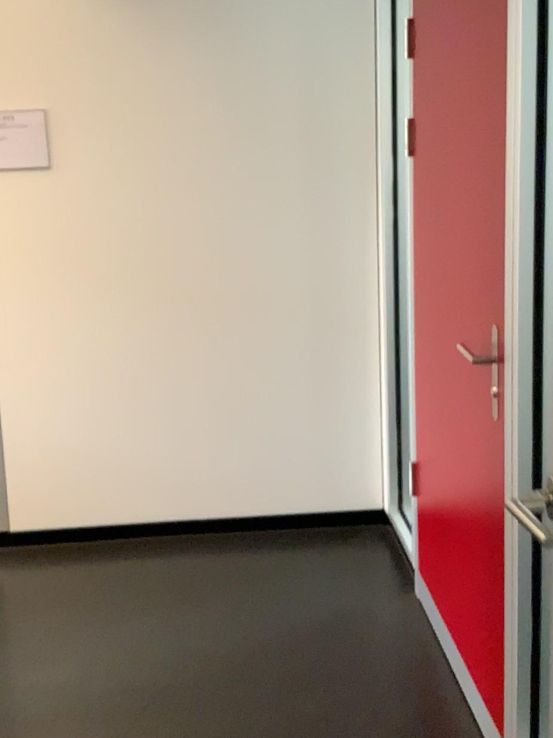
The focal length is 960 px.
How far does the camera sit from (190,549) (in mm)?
3805

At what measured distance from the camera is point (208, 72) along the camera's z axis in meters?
3.48

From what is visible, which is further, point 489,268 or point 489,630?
point 489,630

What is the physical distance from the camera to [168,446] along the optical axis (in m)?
3.81

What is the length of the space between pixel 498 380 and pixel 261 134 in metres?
1.58

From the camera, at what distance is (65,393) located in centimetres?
373

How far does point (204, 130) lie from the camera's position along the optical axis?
3.52 metres

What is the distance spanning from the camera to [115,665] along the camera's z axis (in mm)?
2991

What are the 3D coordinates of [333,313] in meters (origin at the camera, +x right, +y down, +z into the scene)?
(0.22, -0.22, 3.72)

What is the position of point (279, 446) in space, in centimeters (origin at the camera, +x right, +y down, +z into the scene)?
(1, 31, 384)

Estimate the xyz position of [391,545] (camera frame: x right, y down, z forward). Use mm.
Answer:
(440, 671, 3748)

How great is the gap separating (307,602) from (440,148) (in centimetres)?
164

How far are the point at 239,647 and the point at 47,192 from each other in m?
1.76

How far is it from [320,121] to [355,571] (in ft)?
5.49

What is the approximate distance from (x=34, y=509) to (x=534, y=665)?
2235 mm

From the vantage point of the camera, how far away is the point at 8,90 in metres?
3.44

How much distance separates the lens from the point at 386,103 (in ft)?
11.5

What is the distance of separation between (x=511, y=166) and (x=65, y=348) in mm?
2127

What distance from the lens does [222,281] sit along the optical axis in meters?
3.67
